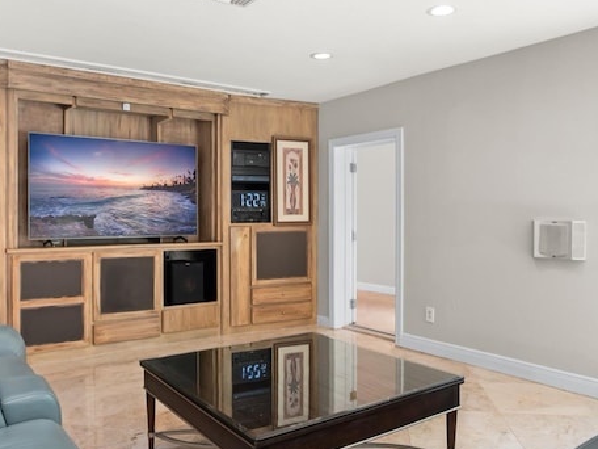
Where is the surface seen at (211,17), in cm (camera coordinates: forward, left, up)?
(327, 56, 132)

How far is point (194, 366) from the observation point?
2.66 meters

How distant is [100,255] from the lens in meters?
4.55

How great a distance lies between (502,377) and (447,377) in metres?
1.75

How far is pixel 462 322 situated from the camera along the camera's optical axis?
14.5 feet

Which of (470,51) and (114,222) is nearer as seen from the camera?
(470,51)

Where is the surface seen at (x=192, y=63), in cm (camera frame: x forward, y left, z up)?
(429, 90, 135)

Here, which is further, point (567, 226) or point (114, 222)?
point (114, 222)

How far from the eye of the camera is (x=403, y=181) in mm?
4883

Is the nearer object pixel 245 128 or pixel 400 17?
pixel 400 17

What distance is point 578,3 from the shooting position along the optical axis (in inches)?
122

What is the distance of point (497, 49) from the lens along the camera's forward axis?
3963 millimetres

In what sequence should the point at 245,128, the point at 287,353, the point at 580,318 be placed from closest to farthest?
the point at 287,353 < the point at 580,318 < the point at 245,128

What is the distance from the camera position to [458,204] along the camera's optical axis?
443 centimetres

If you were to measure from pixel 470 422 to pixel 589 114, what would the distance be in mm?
2201

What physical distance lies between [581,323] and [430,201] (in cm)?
156

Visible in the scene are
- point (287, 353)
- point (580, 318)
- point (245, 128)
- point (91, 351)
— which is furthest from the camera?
point (245, 128)

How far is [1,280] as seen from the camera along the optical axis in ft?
13.4

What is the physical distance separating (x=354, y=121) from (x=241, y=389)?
12.0 ft

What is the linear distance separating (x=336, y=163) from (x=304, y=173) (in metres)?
0.39

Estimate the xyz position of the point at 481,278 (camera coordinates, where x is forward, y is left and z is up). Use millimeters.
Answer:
(4265, -1494, -444)

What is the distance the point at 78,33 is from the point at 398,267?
333cm

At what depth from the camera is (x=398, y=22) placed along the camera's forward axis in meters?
3.39
